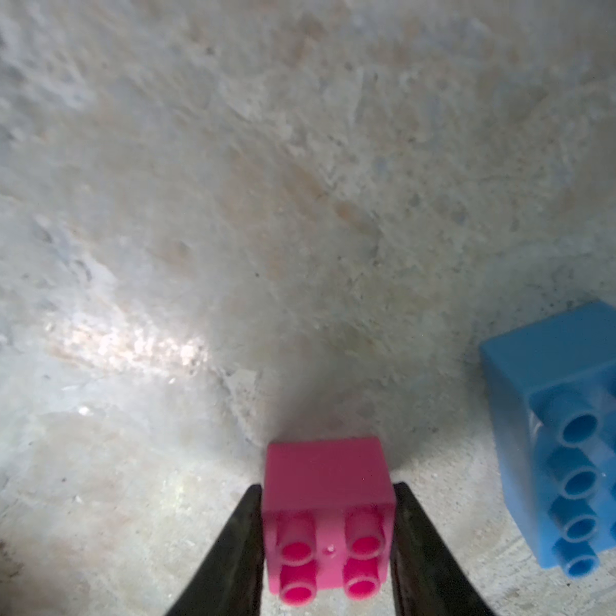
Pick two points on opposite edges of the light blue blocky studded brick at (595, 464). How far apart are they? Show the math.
Actual span ≈ 6.3 cm
Edge pixels: (570, 311), (610, 548)
Span in the image = √((610 − 570)² + (548 − 311)²) = 240 px
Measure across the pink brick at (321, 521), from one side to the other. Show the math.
Actual span ≈ 3.1 cm
Edge pixels: (263, 525), (393, 518)
Span in the image = √((393 − 263)² + (525 − 518)²) = 130 px
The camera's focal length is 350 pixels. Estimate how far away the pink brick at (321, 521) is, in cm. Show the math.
Depth = focal length × actual span / span in the image = 350 × 3.1 / 130 = 8.3 cm
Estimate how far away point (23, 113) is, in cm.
6.0
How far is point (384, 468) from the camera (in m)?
0.088
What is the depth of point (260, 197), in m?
0.071
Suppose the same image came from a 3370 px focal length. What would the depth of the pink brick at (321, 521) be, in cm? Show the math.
Depth = focal length × actual span / span in the image = 3370 × 3.1 / 130 = 80.4 cm
